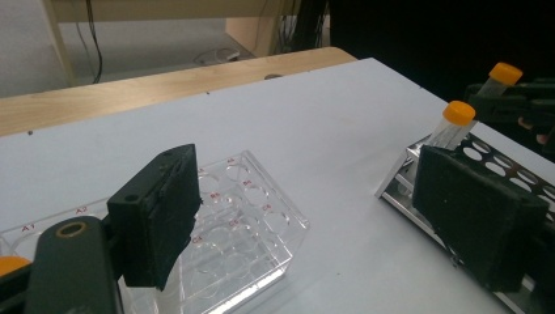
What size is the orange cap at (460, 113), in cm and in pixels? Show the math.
Real size ≈ 2.0 cm
Edges: (448, 106), (470, 120)
Size in the image = √((470 - 448)² + (120 - 106)²) = 26 px
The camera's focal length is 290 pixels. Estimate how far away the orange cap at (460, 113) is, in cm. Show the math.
Depth = focal length · real size / size in the image = 290 · 2.0 / 26 = 22.3 cm
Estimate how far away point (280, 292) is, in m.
0.221
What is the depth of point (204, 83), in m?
0.454
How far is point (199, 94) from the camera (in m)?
0.389
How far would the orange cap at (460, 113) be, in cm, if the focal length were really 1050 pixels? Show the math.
Depth = focal length · real size / size in the image = 1050 · 2.0 / 26 = 80.8 cm
